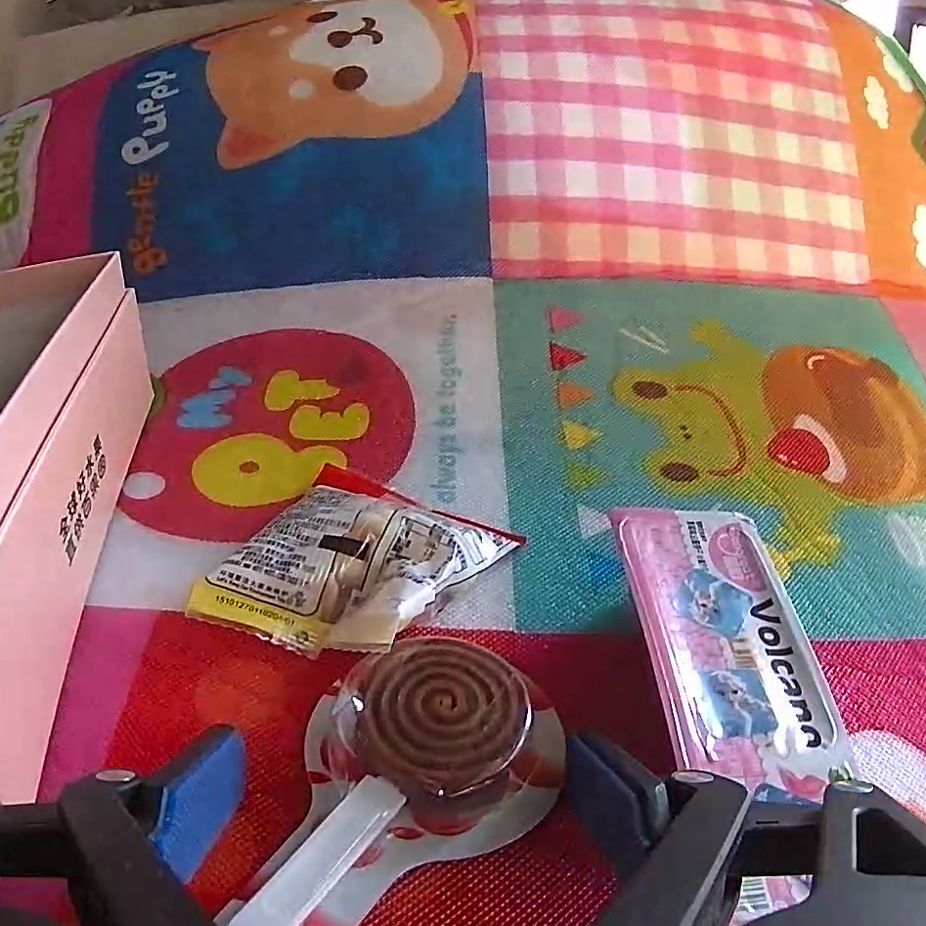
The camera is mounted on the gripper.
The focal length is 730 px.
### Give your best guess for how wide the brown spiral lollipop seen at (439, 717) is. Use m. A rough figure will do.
Probably around 0.04 meters.

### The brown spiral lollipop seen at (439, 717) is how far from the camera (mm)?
It's about 156 millimeters away.

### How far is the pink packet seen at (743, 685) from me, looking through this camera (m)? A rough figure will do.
Maybe 0.15 meters.

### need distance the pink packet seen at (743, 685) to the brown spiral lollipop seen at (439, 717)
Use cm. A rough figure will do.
It comes to 7 centimeters.

